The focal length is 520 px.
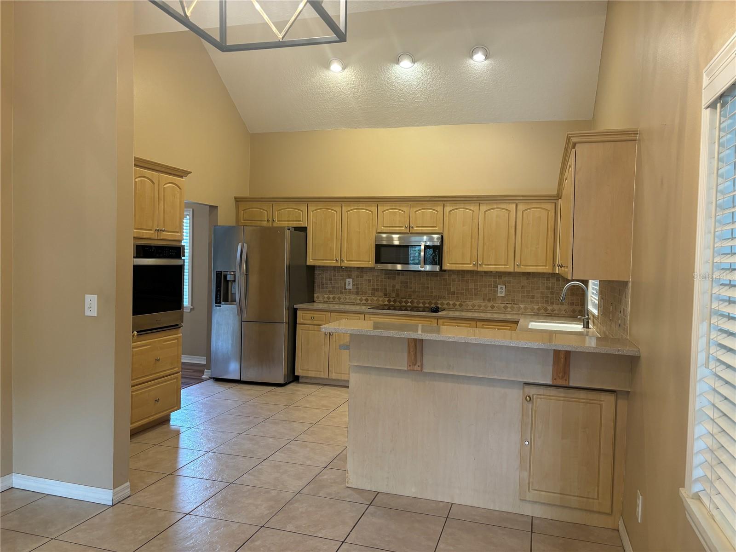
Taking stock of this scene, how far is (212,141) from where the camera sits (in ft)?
20.0

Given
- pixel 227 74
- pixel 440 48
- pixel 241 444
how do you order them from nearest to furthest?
pixel 241 444, pixel 440 48, pixel 227 74

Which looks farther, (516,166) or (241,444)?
(516,166)

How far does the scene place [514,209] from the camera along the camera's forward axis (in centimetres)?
563

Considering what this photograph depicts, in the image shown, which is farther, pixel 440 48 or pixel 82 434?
pixel 440 48

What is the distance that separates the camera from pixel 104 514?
290 cm

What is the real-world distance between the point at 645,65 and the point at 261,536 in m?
3.15

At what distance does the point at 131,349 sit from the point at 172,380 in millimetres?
1379

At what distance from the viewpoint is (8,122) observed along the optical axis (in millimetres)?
3127

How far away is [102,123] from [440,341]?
2.32 meters

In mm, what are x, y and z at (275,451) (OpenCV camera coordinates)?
(-691, 1318, 3916)

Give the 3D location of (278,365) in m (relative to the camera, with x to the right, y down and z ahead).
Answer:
(-1.01, 1.02, 5.93)

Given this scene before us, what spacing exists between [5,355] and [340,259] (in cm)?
368

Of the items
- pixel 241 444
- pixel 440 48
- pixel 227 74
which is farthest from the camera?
pixel 227 74

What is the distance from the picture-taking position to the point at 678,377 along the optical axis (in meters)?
1.87

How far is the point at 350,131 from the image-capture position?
6.46 metres

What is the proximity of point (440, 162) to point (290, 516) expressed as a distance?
4.39m

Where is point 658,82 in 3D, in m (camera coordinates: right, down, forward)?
(1.32, -0.88, 2.38)

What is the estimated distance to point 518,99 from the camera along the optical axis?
560 cm

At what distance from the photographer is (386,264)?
5.98 m

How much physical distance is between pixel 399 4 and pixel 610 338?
2711 mm

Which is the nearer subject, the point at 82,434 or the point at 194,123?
the point at 82,434

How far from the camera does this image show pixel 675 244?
77.7 inches
